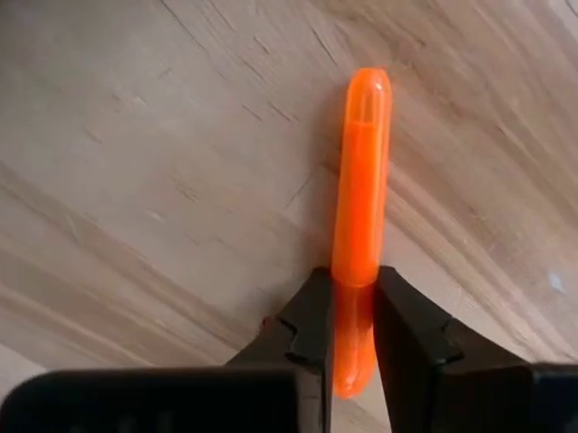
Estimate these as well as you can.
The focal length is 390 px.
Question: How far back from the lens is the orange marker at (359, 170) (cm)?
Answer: I'd say 8.5 centimetres.

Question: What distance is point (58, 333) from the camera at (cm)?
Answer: Roughly 11.3 centimetres.

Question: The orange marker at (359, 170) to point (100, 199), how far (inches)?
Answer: Best guess: 2.4 inches.

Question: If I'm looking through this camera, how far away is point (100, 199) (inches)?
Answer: About 3.8 inches.

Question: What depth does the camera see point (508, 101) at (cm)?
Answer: Somewhere near 8.1 centimetres.

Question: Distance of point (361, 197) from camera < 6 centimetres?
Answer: no

